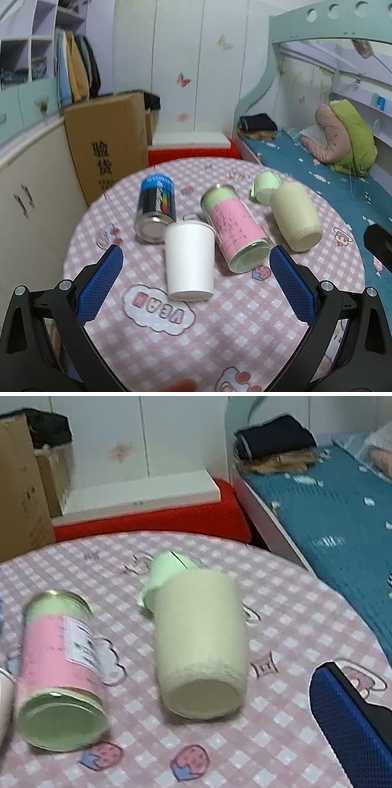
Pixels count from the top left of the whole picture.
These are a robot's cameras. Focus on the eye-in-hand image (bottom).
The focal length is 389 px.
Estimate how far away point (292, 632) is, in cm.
34.7
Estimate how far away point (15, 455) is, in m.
1.100
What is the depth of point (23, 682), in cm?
25.8
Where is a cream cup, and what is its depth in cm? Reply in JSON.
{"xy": [201, 651], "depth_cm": 25.6}
